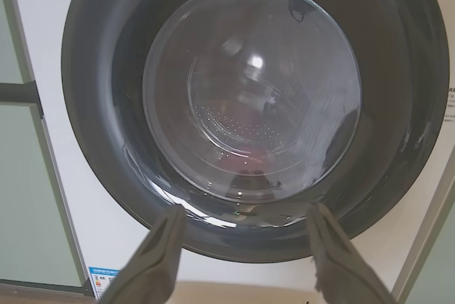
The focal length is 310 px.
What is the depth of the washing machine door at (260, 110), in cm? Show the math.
Real span ≈ 47.8 cm
Edge pixels: (67, 110), (444, 110)
Span in pixels = 444 - 67 = 377 px
Distance from the camera = focal length * real span / span in pixels = 310 * 47.8 / 377 = 39.3 cm
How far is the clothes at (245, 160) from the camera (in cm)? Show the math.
Real span ≈ 8.6 cm
Edge pixels: (219, 160), (273, 162)
Span in pixels = sqrt((273 - 219)^2 + (162 - 160)^2) = 54 px
Distance from the camera = focal length * real span / span in pixels = 310 * 8.6 / 54 = 49.4 cm
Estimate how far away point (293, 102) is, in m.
0.435
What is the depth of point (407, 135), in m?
0.403
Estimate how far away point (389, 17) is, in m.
0.350
